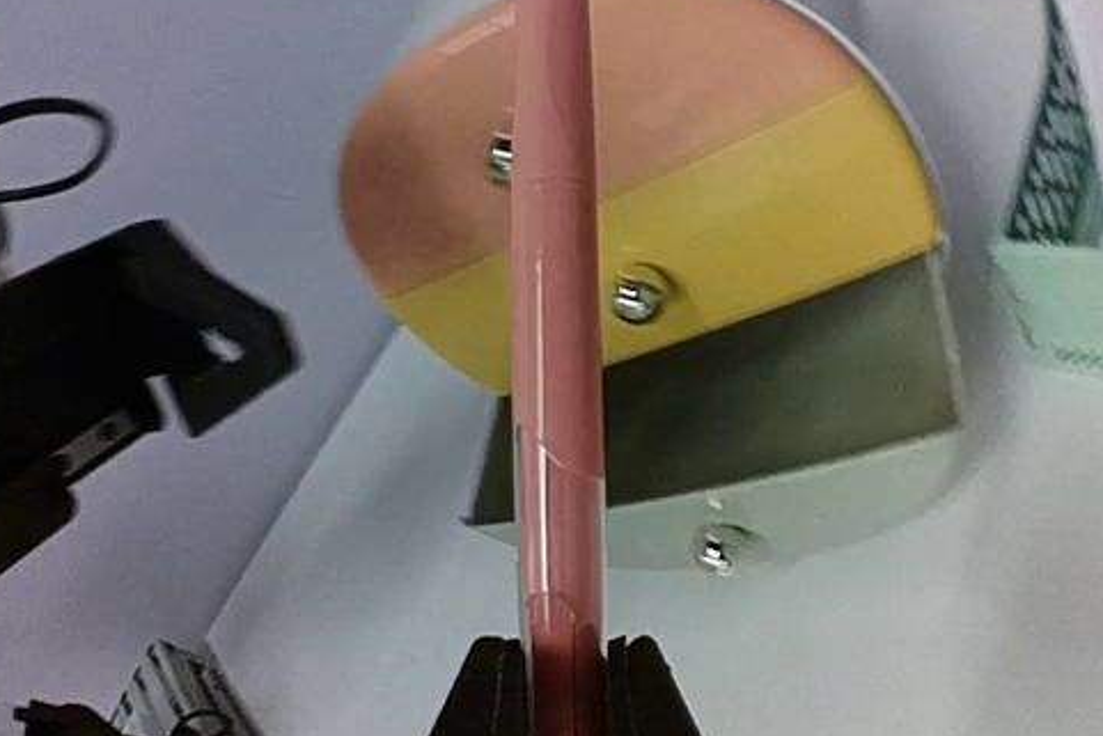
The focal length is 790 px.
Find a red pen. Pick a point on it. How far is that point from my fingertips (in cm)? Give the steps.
Where the fingertips would meet: pixel (572, 671), depth ≈ 9.3 cm
Red pen: pixel (556, 193), depth ≈ 10.2 cm
Forward = object depth - fingertip depth = 10.2 - 9.3 = 0.9 cm
Right of the fingertips ≈ -0.2 cm
Down from the fingertips ≈ -6.2 cm
Straight-line distance = √(forward² + right² + down²) = √(0.9² + (-0.2)² + (-6.2)²) = 6.3 cm
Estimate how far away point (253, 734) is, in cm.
46.9
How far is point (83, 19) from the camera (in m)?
0.508
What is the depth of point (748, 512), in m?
0.280
